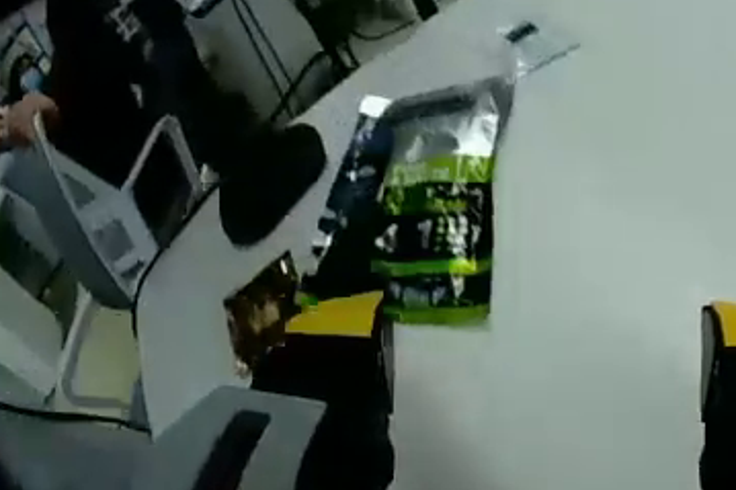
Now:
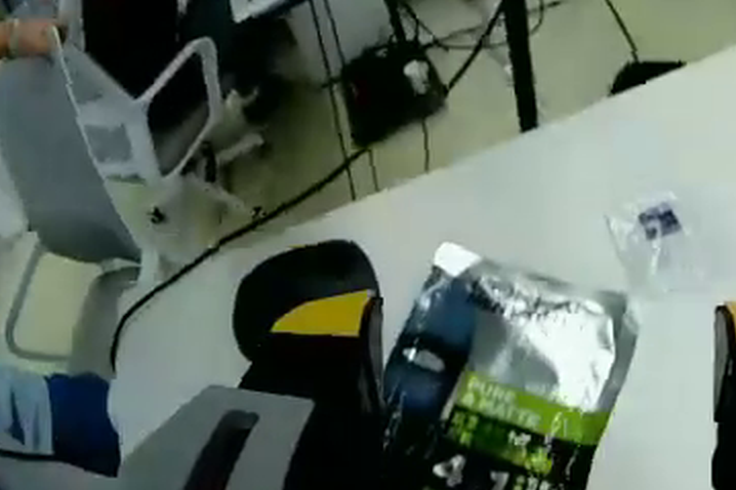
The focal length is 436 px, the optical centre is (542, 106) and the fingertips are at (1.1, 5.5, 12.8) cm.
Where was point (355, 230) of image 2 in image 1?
[307, 119]
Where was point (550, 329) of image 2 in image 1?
[448, 116]
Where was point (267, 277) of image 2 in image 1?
[243, 170]
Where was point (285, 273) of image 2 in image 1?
[256, 160]
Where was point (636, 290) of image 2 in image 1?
[507, 72]
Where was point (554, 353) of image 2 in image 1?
[453, 128]
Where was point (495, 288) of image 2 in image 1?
[406, 109]
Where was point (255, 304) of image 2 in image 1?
[240, 204]
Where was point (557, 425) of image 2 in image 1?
[461, 172]
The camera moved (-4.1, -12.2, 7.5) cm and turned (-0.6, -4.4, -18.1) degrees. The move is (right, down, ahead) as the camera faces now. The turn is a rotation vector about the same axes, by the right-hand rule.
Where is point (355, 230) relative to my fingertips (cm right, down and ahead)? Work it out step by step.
Match in image 1: (307, 119)
Lens distortion: too large to triangulate
Depth by eye ≈ 24.7 cm
Right of the camera ≈ -11.7 cm
Down from the camera ≈ 7.8 cm
From the fingertips = (right, down, depth) - fingertips = (-11.7, 7.8, 24.7) - (1.1, 5.5, 12.8) = (-12.8, 2.3, 11.9) cm
Between the fingers? no
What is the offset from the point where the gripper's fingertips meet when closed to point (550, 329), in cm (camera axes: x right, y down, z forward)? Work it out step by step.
Match in image 1: (448, 116)
Lens distortion: too large to triangulate
Depth by eye ≈ 19.8 cm
Right of the camera ≈ 0.4 cm
Down from the camera ≈ 11.2 cm
From the fingertips = (right, down, depth) - fingertips = (0.4, 11.2, 19.8) - (1.1, 5.5, 12.8) = (-0.7, 5.7, 7.0) cm
Between the fingers? no
